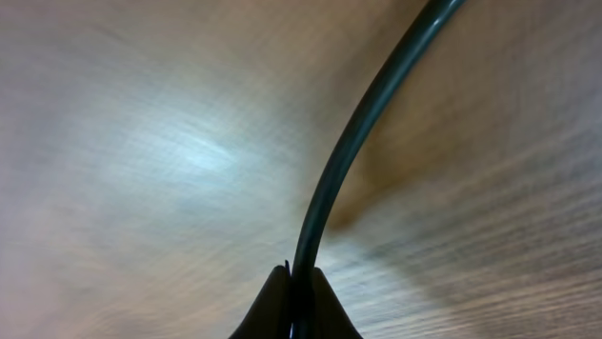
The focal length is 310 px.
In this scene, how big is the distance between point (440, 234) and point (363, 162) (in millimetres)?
31

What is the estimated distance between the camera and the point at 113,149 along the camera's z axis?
0.365ft

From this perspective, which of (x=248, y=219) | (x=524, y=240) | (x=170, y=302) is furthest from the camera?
(x=170, y=302)

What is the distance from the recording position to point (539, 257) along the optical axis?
0.08m

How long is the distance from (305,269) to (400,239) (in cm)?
3.1

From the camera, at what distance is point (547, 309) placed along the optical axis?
9.0cm

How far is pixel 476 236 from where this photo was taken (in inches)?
3.38

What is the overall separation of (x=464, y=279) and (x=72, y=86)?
0.464ft

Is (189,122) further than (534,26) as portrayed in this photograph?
Yes

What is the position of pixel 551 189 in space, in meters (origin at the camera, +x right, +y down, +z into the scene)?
(0.061, 0.005, 0.074)

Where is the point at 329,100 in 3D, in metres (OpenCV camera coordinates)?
(0.007, -0.018, 0.080)

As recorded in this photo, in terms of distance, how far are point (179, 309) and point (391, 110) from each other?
138 mm

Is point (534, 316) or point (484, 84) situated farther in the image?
point (534, 316)

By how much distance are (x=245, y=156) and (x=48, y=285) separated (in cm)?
17.5

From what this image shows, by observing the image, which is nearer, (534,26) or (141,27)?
(534,26)

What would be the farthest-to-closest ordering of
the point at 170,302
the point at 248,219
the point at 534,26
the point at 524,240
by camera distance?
1. the point at 170,302
2. the point at 248,219
3. the point at 524,240
4. the point at 534,26

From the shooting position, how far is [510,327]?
97mm

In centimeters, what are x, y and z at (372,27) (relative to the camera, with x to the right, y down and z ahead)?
(1.6, -3.2, 6.9)

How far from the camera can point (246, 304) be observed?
13.2cm

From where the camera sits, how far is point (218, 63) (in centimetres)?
8.4

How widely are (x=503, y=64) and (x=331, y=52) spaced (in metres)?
0.04

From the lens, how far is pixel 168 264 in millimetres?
135

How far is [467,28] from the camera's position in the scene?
6.4 centimetres
